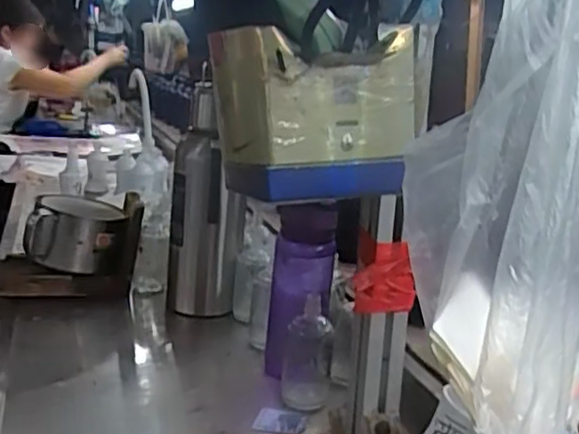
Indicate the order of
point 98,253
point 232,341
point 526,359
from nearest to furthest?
point 526,359 < point 232,341 < point 98,253

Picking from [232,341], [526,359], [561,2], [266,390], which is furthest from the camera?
[232,341]

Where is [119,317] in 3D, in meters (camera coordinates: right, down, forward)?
(-0.229, 0.136, 0.941)

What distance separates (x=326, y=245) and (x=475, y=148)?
0.412m

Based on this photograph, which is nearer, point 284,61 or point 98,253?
point 284,61

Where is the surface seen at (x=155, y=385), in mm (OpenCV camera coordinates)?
(-155, 195, 806)

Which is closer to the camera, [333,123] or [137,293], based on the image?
[333,123]

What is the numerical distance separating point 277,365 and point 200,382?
0.298 ft

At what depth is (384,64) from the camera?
1.869 feet

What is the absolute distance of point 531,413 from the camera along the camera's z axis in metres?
0.354

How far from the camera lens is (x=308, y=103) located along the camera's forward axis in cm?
54.8

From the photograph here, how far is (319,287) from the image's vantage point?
2.803 feet

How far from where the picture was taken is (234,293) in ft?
3.288

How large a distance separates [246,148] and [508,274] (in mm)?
254

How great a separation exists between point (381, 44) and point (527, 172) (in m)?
0.219

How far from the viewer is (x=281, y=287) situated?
86.5 cm

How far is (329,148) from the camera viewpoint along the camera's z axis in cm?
55.3

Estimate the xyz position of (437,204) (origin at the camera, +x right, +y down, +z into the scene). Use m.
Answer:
(0.091, -0.008, 0.427)

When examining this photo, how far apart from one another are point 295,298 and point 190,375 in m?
0.156

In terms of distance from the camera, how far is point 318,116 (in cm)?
55.2

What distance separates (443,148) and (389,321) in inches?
11.50

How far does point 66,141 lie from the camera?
239.9 cm
